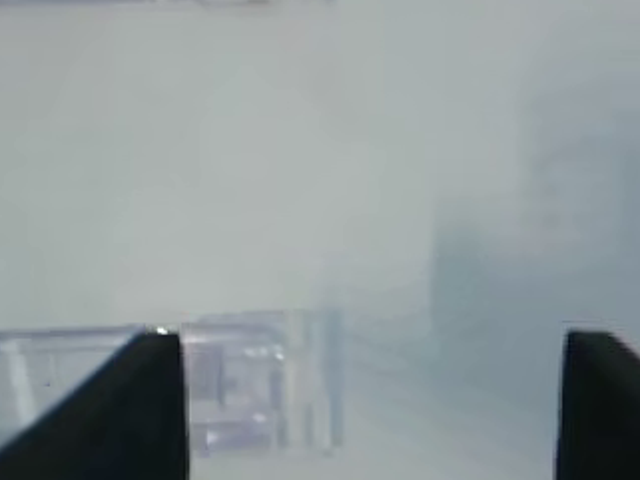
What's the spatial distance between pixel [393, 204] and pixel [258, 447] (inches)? About 3.0 in.
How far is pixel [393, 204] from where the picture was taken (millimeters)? About 266 mm.
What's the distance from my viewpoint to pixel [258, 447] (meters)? About 0.272 m.
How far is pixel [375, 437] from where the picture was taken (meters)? About 0.269 m.
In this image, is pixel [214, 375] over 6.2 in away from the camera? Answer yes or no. Yes.
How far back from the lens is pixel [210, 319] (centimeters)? About 27.2 cm.
